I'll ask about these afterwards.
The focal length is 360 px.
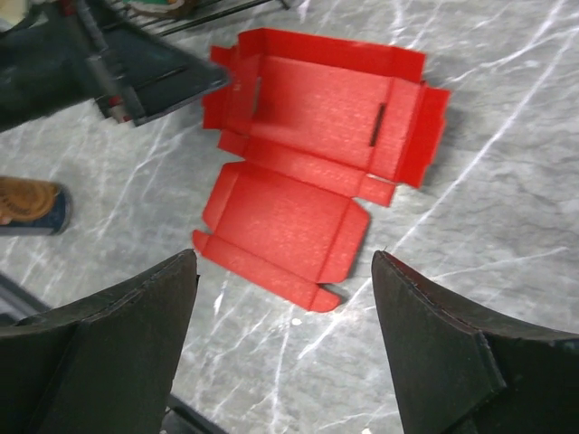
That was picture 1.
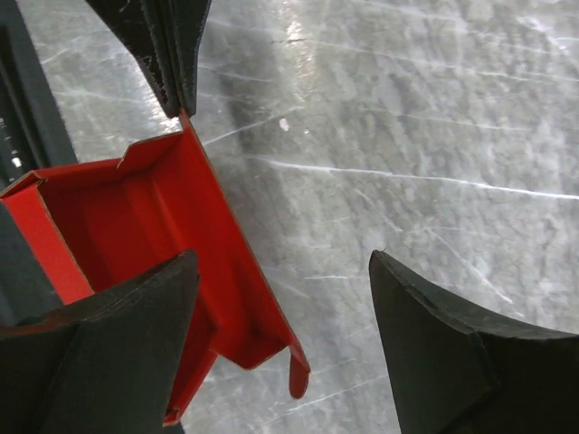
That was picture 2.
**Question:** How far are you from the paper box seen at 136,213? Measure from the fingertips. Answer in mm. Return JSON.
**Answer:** {"answer_mm": 99}

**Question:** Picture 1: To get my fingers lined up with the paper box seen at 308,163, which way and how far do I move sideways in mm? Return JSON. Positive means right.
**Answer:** {"right_mm": 15}

